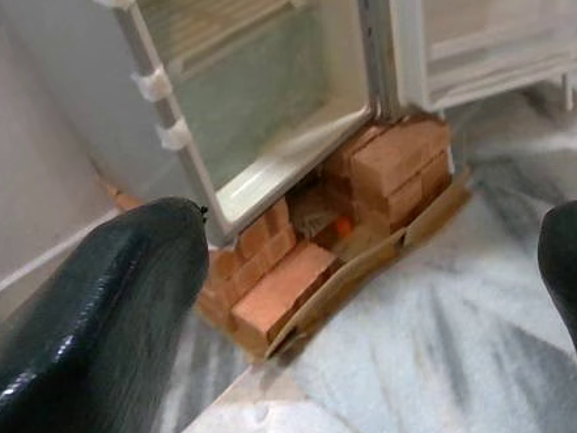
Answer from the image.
[request] Estimate the distance between the camera and the spot at (287, 147).
[reply] ~95.3 centimeters.
[request] I'd like to know the distance between the spot at (425, 339) and the spot at (139, 43).
[reply] ~63.3 centimeters.
[request] What's the depth to the spot at (425, 339)?
[reply] ~88.8 centimeters.
[request] please estimate depth for the spot at (213, 46)
[reply] ~79.5 centimeters.
[request] please estimate depth for the spot at (346, 102)
[reply] ~100.5 centimeters.
[request] Say whether the spot at (168, 182) sits closer to the lens than the spot at (5, 97) does. Answer yes or no.
[reply] Yes.
[request] depth from camera for the spot at (139, 43)
[reply] ~61.4 centimeters.
